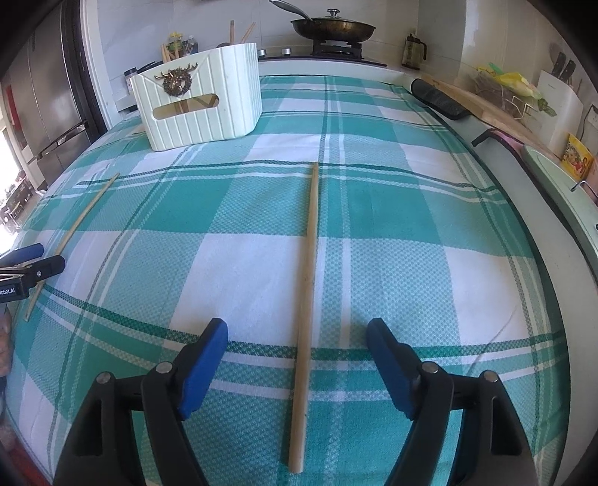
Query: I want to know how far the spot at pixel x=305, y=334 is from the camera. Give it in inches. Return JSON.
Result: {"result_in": 4.6}
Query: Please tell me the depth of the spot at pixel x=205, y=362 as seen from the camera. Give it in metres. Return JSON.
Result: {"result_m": 0.081}
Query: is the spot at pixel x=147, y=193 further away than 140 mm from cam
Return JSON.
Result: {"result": true}
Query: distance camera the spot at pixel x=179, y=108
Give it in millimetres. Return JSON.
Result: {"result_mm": 213}
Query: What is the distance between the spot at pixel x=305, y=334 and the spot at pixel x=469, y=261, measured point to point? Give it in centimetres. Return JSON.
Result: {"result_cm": 13.5}
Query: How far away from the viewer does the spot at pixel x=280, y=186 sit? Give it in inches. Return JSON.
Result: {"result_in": 7.5}
